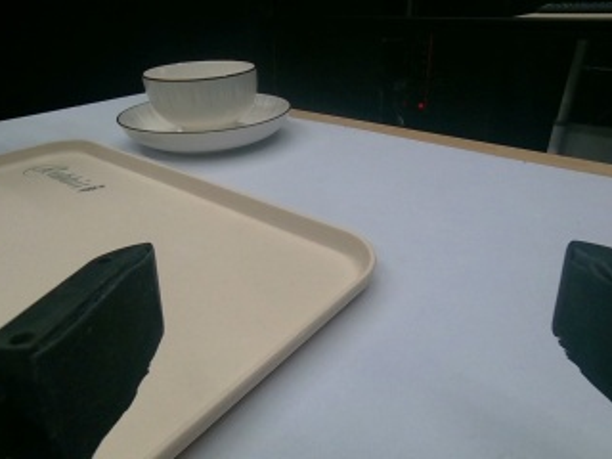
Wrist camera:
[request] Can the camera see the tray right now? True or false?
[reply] true
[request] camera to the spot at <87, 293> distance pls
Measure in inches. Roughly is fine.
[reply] 3 in
